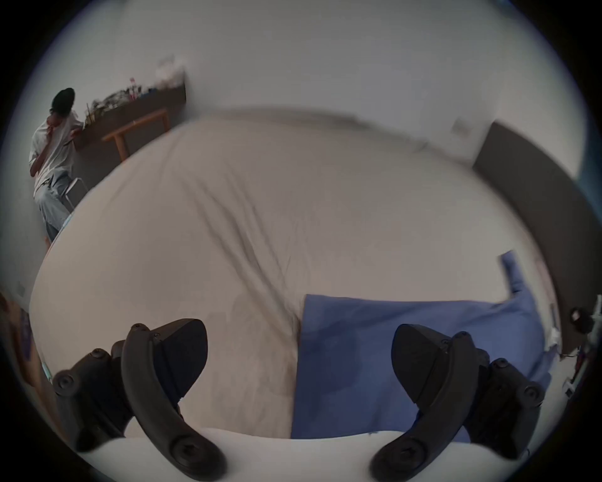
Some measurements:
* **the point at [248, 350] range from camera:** 14.8 centimetres
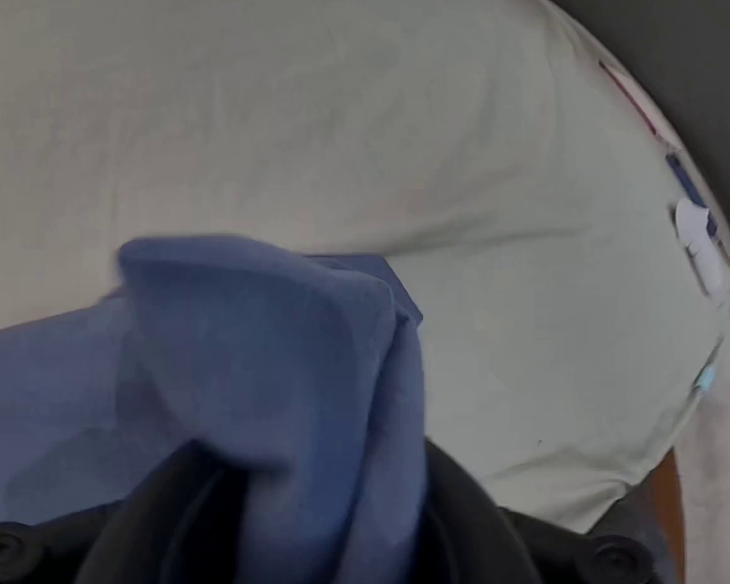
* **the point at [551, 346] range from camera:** 22.4 centimetres
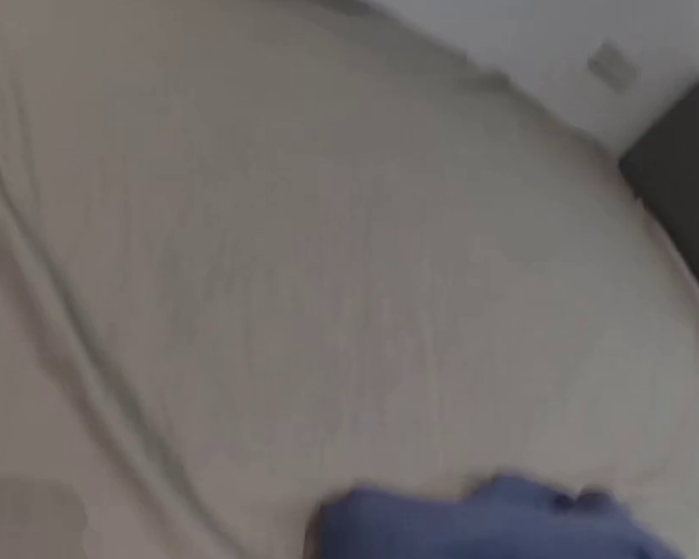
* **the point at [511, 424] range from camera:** 32.4 centimetres
